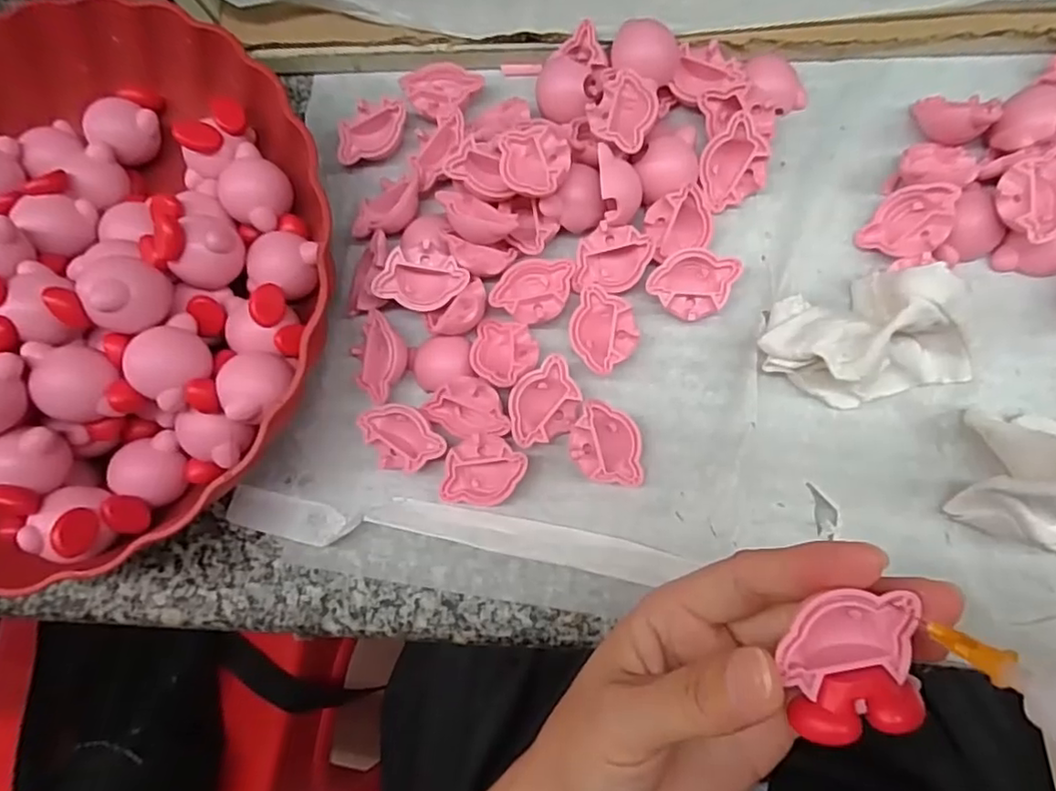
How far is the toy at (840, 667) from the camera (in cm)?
15.0
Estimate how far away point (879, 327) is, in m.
0.21
